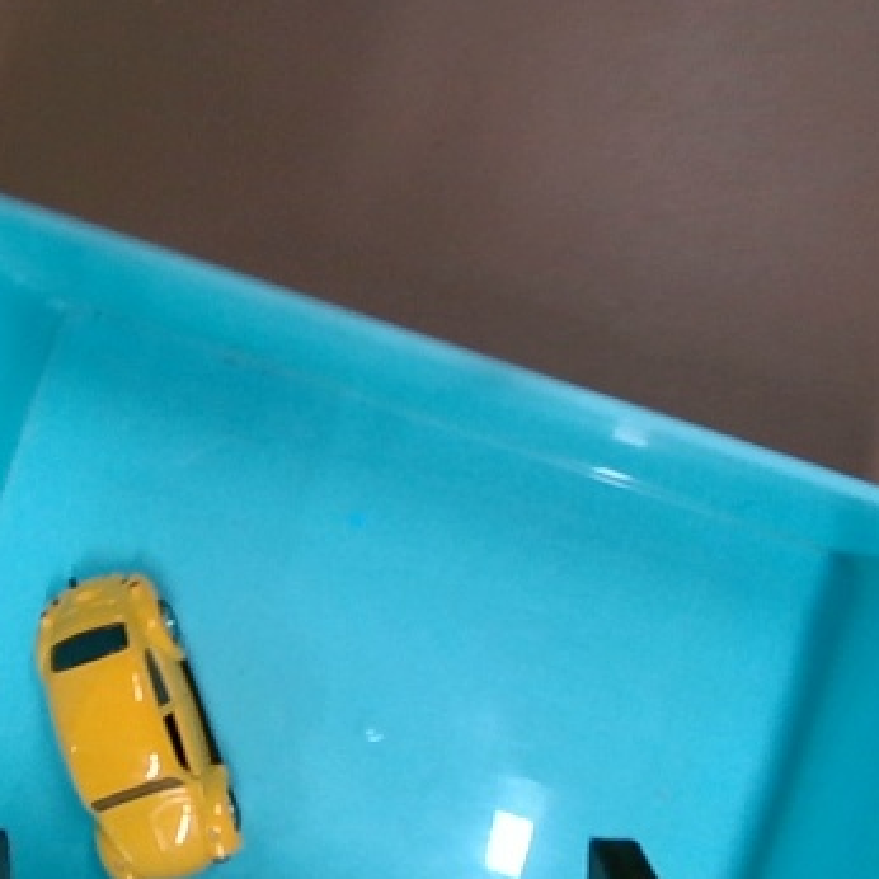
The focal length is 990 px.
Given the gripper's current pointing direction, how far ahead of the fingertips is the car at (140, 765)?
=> around 14.6cm
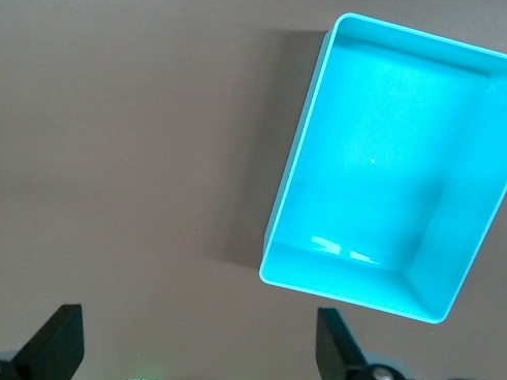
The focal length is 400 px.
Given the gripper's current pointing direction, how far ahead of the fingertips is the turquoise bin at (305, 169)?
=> around 38.7cm
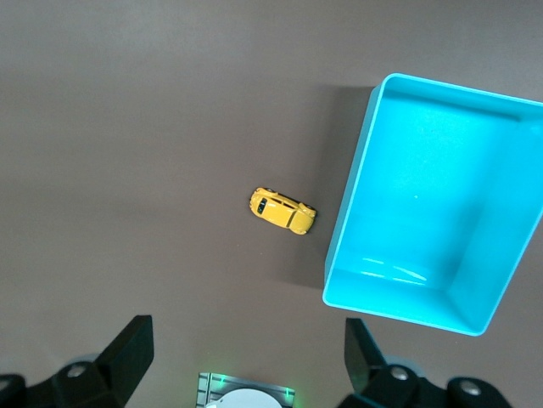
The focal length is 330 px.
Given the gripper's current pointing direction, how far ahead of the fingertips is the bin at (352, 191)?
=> around 26.1cm
